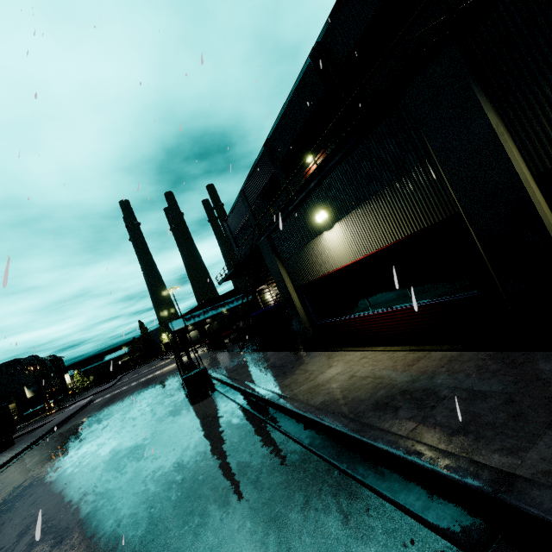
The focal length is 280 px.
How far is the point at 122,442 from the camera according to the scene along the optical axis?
10.3 meters

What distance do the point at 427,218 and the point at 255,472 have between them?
576cm

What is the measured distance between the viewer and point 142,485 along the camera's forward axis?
6.11 m

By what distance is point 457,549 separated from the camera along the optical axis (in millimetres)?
2363

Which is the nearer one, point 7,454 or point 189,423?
point 189,423

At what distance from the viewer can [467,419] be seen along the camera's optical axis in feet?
11.3

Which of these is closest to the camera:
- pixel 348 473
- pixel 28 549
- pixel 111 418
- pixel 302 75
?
pixel 348 473

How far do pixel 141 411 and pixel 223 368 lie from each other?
4836 mm

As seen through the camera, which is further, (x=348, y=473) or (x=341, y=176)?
(x=341, y=176)

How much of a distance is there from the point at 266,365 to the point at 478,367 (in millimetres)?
8318

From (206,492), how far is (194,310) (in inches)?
2847

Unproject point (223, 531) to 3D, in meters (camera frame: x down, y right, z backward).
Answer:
(3.44, -0.70, -3.72)

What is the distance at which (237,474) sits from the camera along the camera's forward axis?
4.92m

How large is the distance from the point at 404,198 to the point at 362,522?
5503 millimetres

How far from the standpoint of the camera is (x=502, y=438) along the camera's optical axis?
295 cm

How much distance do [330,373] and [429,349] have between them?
243 cm

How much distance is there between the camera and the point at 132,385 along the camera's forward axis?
35.3 meters

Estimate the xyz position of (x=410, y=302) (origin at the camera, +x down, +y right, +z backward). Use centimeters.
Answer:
(64, 331, -677)

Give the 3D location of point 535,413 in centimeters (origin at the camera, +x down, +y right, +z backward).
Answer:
(154, 290, -309)

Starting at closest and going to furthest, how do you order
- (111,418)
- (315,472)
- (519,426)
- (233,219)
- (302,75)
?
(519,426), (315,472), (111,418), (302,75), (233,219)

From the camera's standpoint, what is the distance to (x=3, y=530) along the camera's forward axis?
691cm

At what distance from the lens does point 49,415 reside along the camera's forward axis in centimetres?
4678

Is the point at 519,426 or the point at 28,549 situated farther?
the point at 28,549
